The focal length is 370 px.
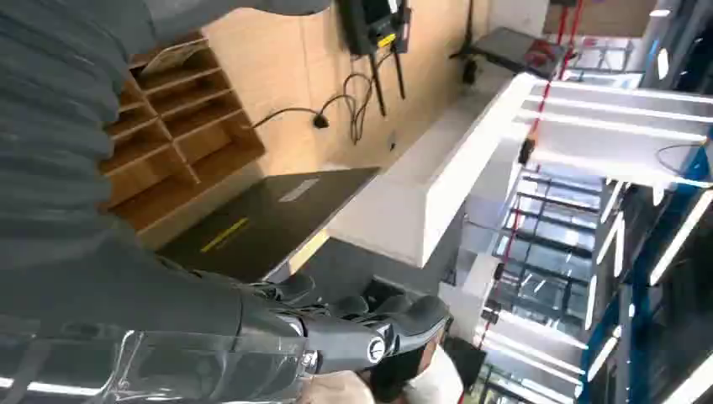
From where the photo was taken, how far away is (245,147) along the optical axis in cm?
47.9

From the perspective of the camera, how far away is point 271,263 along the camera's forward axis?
1.199ft

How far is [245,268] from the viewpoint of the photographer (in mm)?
376
